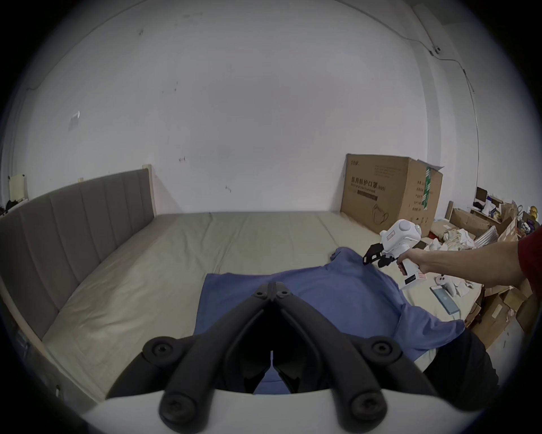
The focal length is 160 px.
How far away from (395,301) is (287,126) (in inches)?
45.74

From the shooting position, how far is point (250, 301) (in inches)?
3.28

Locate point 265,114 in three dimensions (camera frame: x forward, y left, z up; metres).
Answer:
(0.970, 0.038, 0.718)

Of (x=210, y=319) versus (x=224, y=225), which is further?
(x=224, y=225)

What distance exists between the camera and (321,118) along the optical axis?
1036 mm

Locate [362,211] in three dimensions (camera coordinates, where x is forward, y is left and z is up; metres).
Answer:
(1.039, -0.653, 0.046)

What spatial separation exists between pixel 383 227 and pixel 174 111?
1.582 meters

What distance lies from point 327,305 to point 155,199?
49.39 inches

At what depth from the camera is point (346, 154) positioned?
1.166 m

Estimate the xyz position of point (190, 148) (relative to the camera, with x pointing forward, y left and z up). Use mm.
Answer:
(952, 553, 475)

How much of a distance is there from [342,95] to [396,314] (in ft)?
4.779

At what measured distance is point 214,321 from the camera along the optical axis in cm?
31.9

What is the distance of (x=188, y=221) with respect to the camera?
92.0cm

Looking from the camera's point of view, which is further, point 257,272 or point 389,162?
point 389,162

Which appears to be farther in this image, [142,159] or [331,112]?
[331,112]

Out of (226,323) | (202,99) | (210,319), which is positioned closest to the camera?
(226,323)

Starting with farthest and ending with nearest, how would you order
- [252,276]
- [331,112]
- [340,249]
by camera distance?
[331,112], [340,249], [252,276]

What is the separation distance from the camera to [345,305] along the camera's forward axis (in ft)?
1.233

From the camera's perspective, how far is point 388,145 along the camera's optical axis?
1184 mm

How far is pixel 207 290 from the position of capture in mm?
417

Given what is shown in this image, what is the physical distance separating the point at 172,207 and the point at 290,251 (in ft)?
3.044

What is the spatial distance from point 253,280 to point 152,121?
1.239 meters

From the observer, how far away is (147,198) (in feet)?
2.917
